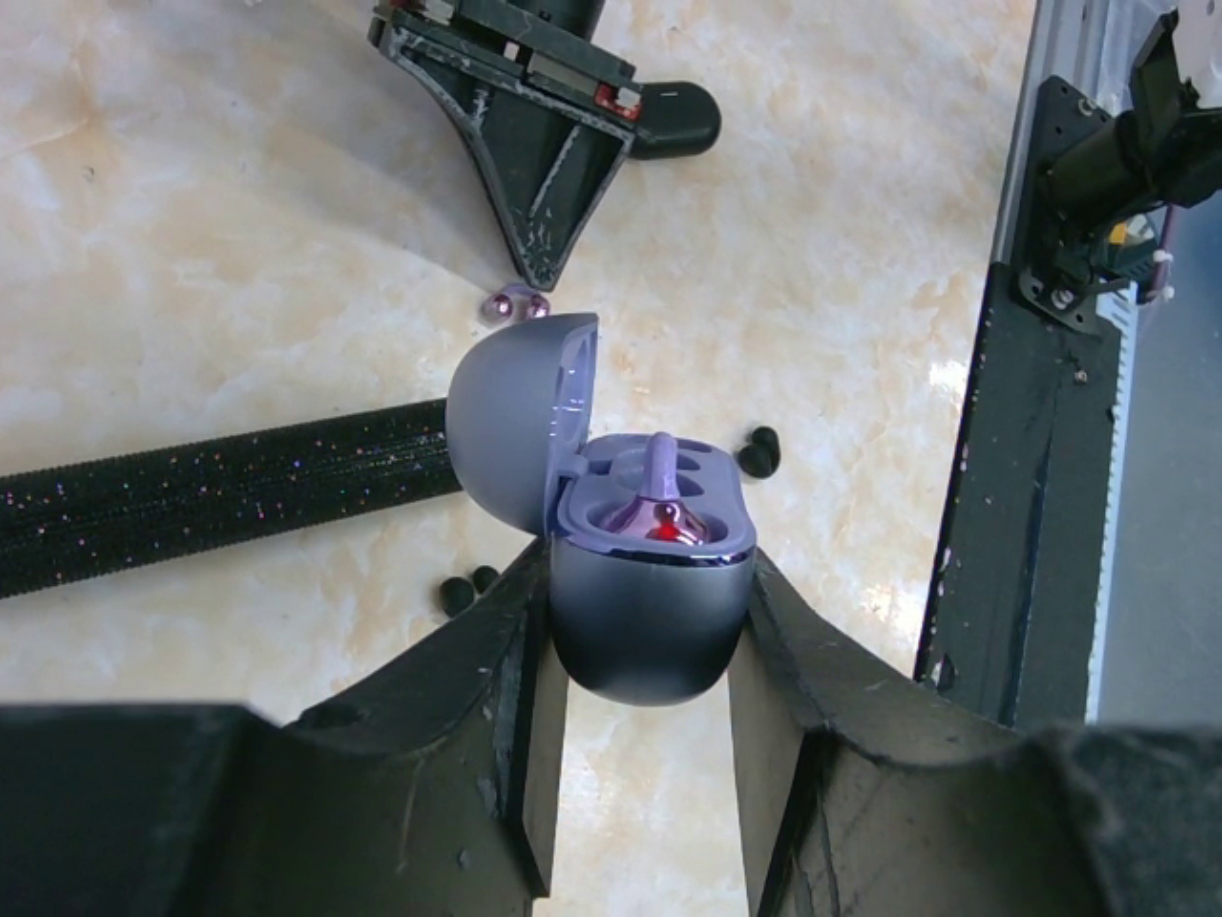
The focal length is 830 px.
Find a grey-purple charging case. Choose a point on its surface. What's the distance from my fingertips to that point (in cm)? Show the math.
Where the fingertips would meet: pixel (645, 566), depth ≈ 14.9 cm
Grey-purple charging case: pixel (646, 597), depth ≈ 10.0 cm
Ahead = object depth − fingertip depth = 10.0 − 14.9 = -4.9 cm
Right of the fingertips ≈ 0.0 cm
Down from the fingertips ≈ -0.3 cm
Distance = √(ahead² + right² + down²) = √((-4.9)² + 0.0² + (-0.3)²) = 4.9 cm
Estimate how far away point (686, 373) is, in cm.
41.8
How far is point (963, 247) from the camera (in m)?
0.528
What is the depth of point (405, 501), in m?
0.322
